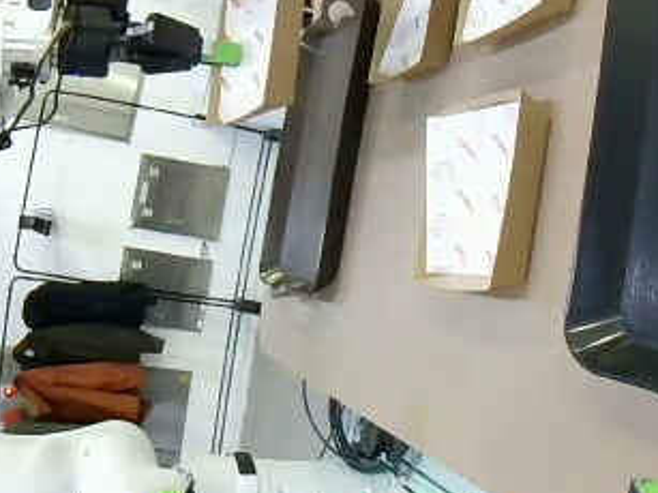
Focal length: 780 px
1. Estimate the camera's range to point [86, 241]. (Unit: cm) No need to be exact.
~398 cm.
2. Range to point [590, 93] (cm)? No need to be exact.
~49 cm.
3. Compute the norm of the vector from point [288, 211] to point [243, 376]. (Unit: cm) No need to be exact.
~334 cm.
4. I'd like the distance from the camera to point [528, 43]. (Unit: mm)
~581 mm.
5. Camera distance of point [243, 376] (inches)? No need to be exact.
~171 in.
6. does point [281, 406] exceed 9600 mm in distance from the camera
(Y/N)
N.
